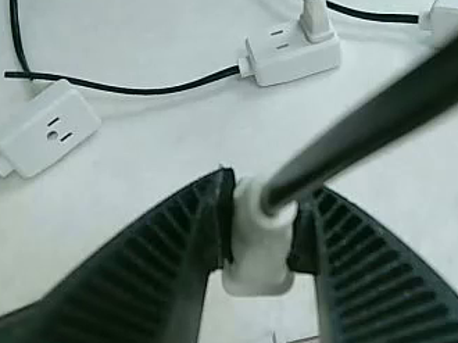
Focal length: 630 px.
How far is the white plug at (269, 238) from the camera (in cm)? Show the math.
Actual size ~ 1.2 cm
Opposite edges: (232, 236), (292, 240)
Apparent size = sqrt((292 - 232)**2 + (240 - 236)**2) = 60 px
Distance from the camera = focal length * actual size / apparent size = 630 * 1.2 / 60 = 12.6 cm
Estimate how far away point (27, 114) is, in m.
0.31
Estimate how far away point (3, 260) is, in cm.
29.9
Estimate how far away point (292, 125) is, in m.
0.31
